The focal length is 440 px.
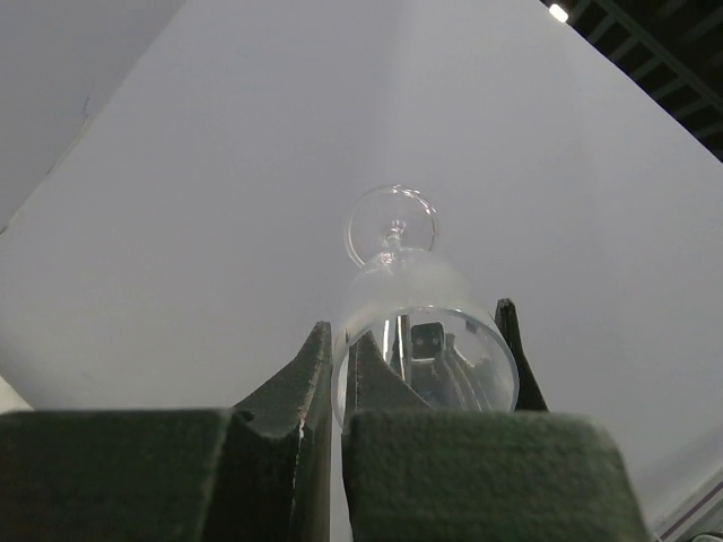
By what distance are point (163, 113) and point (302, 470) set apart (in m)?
0.729

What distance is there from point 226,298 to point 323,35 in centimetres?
41.1

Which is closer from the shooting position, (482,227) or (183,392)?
(482,227)

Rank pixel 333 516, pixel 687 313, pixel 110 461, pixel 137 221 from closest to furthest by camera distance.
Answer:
pixel 110 461, pixel 333 516, pixel 687 313, pixel 137 221

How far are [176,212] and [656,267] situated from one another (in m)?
0.697

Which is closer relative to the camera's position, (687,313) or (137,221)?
(687,313)

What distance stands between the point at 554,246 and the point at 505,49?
27.9cm

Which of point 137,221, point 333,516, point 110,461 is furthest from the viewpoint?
point 137,221

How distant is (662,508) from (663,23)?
2.332 meters

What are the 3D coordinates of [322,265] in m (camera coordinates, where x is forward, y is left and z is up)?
(0.654, 0.063, 0.016)

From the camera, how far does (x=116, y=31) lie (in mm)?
605

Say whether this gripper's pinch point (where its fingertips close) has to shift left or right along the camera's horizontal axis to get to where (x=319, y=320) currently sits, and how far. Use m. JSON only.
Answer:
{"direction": "left", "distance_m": 0.062}

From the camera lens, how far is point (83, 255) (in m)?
0.703

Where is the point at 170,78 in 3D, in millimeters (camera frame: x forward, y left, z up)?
(660, 294, 298)

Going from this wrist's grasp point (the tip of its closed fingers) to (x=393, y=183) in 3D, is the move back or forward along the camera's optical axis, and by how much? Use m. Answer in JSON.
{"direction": "forward", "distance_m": 0.481}

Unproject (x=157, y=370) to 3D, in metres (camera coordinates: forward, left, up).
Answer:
(0.699, 0.330, -0.150)

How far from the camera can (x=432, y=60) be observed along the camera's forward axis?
0.613 meters

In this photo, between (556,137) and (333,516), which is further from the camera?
(556,137)

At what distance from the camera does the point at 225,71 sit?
64.8cm

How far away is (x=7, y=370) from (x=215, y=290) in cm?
37.2

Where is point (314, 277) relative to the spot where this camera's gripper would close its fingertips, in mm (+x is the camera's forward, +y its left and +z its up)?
(508, 68, 18)

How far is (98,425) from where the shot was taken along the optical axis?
0.110 ft

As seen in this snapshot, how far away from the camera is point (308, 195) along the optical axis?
2.122ft

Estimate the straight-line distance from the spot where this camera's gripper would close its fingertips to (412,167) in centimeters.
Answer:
51.2

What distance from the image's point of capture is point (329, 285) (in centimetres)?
65.5

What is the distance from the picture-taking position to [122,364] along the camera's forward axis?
70.4 centimetres

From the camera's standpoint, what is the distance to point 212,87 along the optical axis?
653 millimetres
